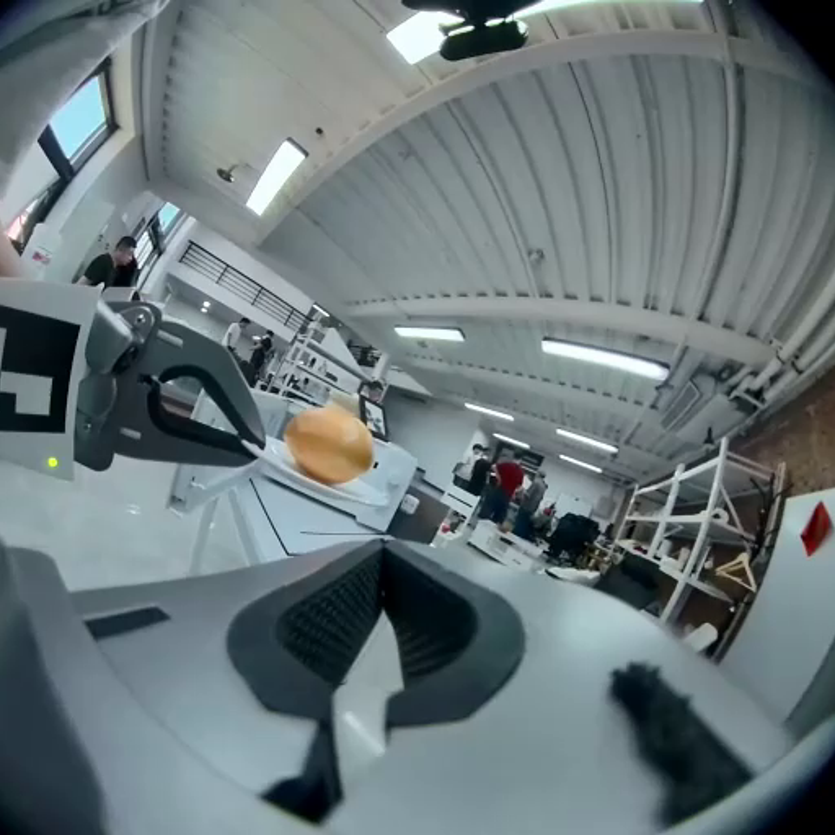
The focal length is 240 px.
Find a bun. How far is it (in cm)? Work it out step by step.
Pixel: (330, 444)
Edge pixels: (307, 409), (353, 480)
Size in pixels = sqrt((353 - 307)^2 + (480 - 409)^2) = 85 px
True size ≈ 7.1 cm
Distance = focal length * true size / size in pixels = 240 * 7.1 / 85 = 20.0 cm
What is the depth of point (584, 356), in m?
1.862
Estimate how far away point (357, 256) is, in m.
2.682
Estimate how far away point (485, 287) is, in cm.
230.6
